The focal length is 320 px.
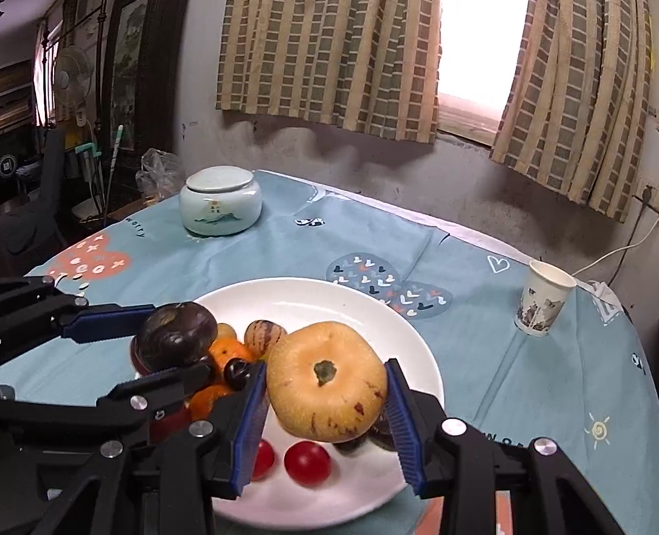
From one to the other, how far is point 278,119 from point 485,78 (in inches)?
30.93

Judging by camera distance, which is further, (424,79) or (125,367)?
(424,79)

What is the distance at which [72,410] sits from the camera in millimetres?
73

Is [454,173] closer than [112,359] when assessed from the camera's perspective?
No

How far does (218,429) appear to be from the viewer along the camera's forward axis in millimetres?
73

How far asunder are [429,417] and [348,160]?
1.12m

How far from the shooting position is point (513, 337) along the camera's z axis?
341mm

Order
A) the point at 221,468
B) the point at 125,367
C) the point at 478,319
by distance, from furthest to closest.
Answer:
the point at 478,319
the point at 125,367
the point at 221,468

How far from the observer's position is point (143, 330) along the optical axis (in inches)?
5.42

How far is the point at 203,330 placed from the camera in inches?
5.44

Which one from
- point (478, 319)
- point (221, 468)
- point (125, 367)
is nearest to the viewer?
point (221, 468)

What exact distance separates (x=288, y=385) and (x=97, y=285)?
1.228 feet

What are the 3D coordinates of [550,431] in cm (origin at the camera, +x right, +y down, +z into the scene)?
(21.8, 15.7, 22.3)

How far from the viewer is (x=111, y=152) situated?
54.99 inches

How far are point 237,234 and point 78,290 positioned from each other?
256mm

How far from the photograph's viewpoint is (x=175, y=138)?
1.45 metres

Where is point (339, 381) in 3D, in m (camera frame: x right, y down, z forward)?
(0.003, 0.037, 0.099)

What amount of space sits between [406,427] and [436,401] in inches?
0.63

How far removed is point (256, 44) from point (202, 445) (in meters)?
1.24

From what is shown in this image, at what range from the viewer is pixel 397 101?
830mm

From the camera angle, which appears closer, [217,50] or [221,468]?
[221,468]

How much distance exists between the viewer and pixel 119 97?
1.24m

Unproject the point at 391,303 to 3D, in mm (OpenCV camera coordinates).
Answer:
(76, 44, 381)
